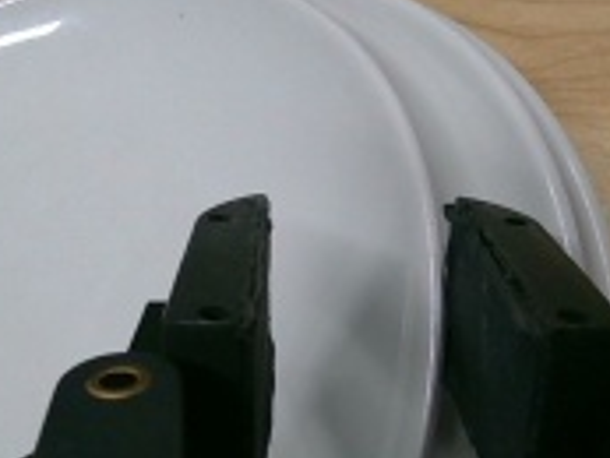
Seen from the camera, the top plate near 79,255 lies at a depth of 172 millimetres.
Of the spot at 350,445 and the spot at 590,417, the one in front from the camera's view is the spot at 590,417.
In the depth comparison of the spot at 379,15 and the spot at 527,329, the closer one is the spot at 527,329.
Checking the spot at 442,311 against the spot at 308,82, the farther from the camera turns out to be the spot at 308,82.
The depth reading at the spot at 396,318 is 107 millimetres.
